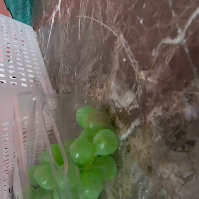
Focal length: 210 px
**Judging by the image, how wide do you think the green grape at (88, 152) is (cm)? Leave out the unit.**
1.8

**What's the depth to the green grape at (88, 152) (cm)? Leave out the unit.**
15.5

